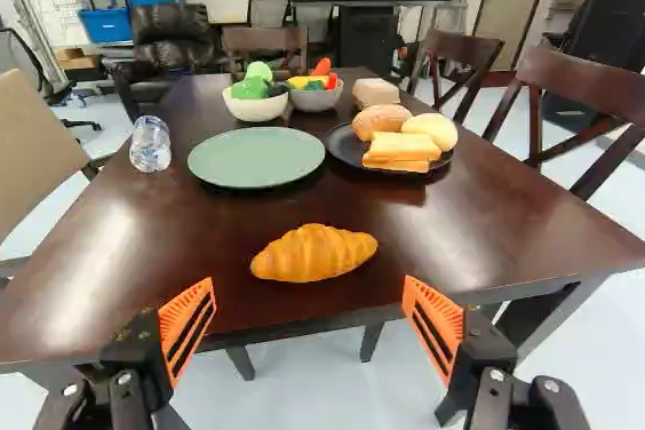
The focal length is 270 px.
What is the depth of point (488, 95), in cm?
355.4
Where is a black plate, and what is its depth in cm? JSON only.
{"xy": [341, 141], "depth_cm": 59.1}
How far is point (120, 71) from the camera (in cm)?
223.9
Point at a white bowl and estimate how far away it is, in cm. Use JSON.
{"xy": [260, 110], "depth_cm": 65.8}
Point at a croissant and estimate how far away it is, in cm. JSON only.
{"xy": [313, 252], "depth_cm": 28.7}
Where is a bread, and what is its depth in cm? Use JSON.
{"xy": [387, 118], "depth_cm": 57.2}
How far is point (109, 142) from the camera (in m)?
2.490
